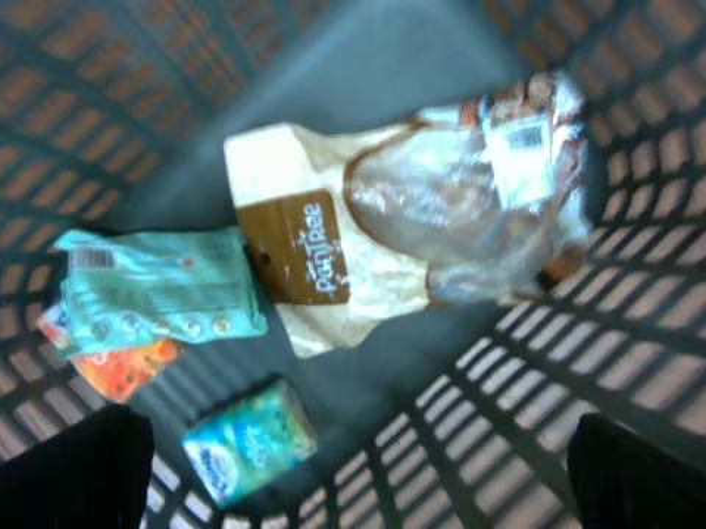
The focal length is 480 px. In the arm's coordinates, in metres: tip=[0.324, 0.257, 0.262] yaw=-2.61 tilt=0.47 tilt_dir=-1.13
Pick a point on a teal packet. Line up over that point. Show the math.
Teal packet: at (155, 285)
Spot straight below the gripper: (337, 324)
Gap right in the picture ≈ -0.112 m
Gap up in the picture ≈ 0.023 m
Picture right, in the arm's axes = (cos(yaw), sin(yaw)) = (cos(-2.61), sin(-2.61)) = (-0.862, -0.507)
Picture up, in the arm's axes = (-sin(yaw), cos(yaw)) = (0.507, -0.862)
Move = gap right × picture right + gap up × picture up = -0.112 × (-0.862, -0.507) + 0.023 × (0.507, -0.862) = (0.108, 0.037) m
Target = tip + move = (0.324, 0.257) + (0.108, 0.037) = (0.432, 0.294) m
Distance to move = √(0.108² + 0.037²) = 0.114 m
Already lined up (within 0.02 m)? 0.114 ≥ 0.02, so no
